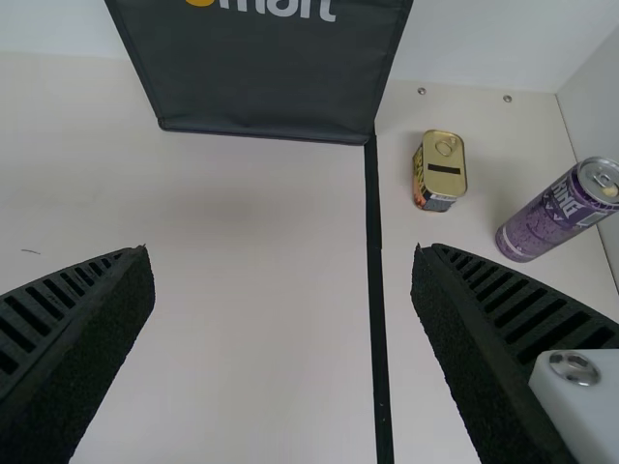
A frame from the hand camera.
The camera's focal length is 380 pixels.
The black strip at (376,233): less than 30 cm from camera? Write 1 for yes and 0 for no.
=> 0
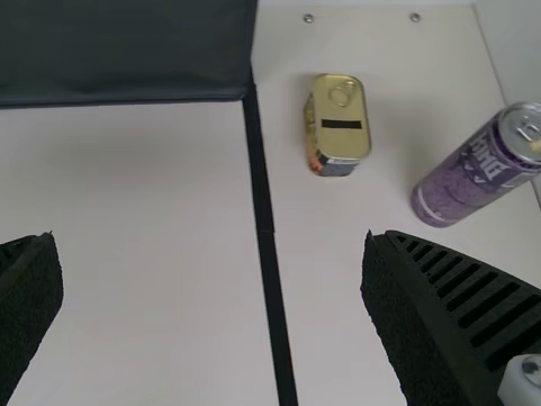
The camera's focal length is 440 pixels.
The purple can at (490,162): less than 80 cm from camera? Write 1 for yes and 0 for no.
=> 1
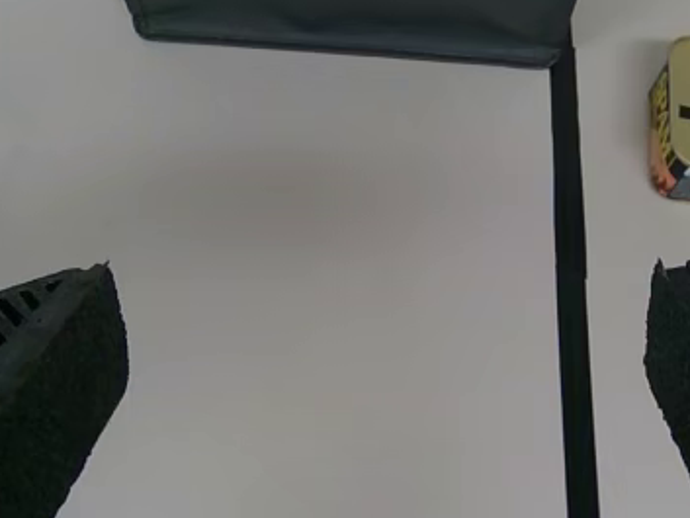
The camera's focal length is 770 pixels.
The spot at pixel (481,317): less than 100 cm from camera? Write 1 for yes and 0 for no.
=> 1
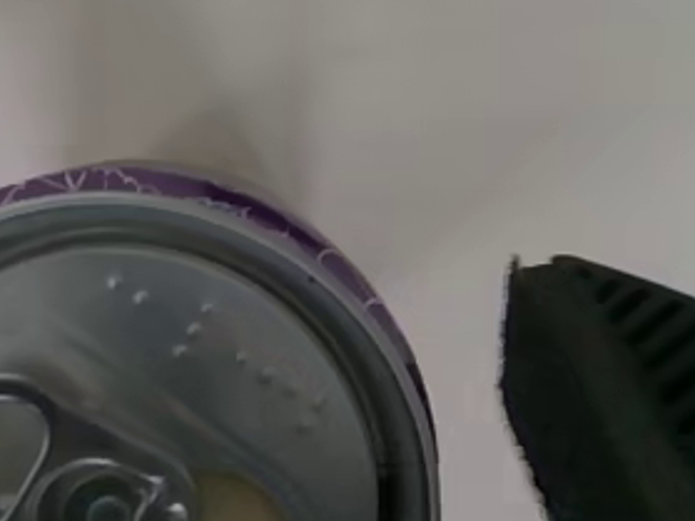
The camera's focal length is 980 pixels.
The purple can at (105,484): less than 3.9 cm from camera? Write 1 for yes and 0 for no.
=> 0
